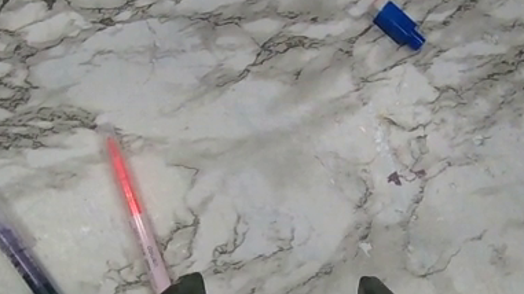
If this image had been mistakenly mirrored left-to-right, on which side of the pink-red pen at column 136, row 213 would the blue cap at column 399, row 24 appear, right or left? left
In standard image coordinates, where y grows downward, which of the pink-red pen at column 136, row 213 or the blue cap at column 399, row 24 has the larger y value? the pink-red pen
Which direction should the blue cap at column 399, row 24 be nudged, right or left, to bring it sideways toward the dark purple-black pen at column 29, row 265 in the picture? left
Reading the photo right to left like a line of Arabic text, do you come to the pink-red pen at column 136, row 213 after or before the photo's centre? after
